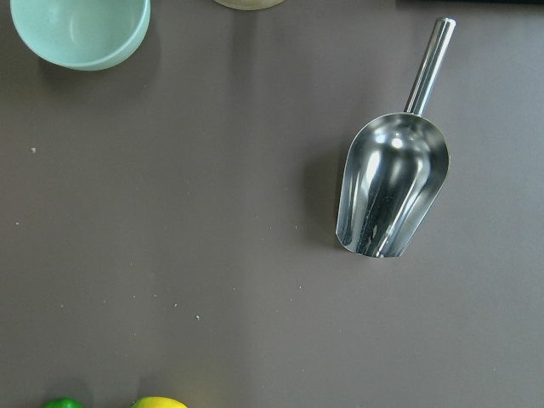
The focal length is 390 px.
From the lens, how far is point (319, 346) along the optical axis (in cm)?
41.3

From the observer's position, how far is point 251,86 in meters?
0.426

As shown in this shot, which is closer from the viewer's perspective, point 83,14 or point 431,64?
point 431,64

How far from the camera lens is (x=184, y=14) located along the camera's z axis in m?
0.431

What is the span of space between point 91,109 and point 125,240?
0.149 m

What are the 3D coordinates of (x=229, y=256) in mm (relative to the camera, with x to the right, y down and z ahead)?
(-46, 57, 419)

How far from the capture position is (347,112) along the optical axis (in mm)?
422

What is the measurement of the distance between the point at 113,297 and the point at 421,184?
0.341 metres

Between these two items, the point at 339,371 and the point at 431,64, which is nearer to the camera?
the point at 431,64

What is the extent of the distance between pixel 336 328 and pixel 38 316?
31.9 cm

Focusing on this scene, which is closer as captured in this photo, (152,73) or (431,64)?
(431,64)

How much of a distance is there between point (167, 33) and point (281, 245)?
26.3cm

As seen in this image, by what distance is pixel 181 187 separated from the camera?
42.3cm

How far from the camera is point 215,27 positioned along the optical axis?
0.429m

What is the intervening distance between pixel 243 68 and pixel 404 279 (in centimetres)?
28.3

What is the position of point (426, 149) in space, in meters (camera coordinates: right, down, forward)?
(0.150, -0.053, 0.386)

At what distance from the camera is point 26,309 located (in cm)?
42.3

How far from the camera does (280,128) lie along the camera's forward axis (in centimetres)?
42.3

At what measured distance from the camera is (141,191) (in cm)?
42.4

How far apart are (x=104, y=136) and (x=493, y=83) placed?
1.384ft

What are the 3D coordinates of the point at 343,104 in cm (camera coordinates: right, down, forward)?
(7.6, -10.6, 42.2)
